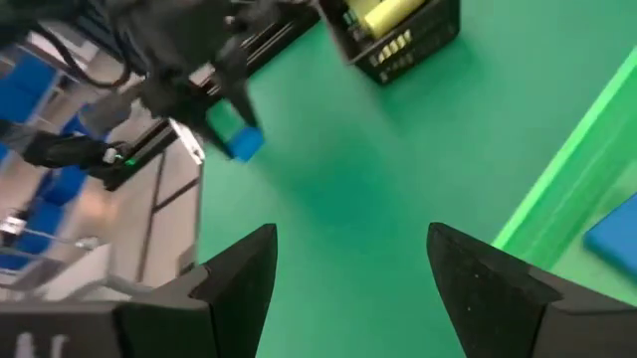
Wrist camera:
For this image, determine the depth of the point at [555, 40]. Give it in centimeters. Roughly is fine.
23 centimeters

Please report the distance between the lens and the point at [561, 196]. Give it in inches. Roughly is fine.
6 inches

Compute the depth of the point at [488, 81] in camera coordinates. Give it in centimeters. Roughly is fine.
25 centimeters

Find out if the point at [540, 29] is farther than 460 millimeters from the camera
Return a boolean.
false

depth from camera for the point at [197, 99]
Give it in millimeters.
290 millimeters

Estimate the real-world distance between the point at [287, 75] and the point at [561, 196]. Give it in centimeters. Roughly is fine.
36 centimeters

